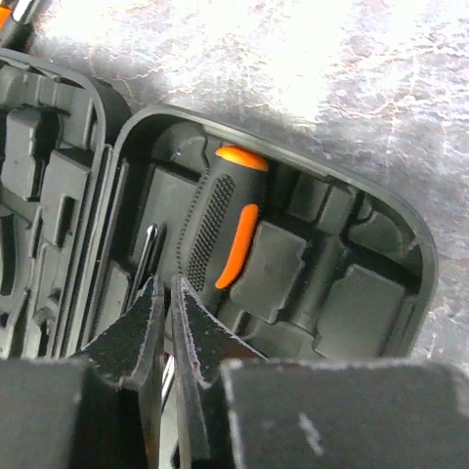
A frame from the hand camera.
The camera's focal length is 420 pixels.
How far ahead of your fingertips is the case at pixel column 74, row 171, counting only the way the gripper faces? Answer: 90mm
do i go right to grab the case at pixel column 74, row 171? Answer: no
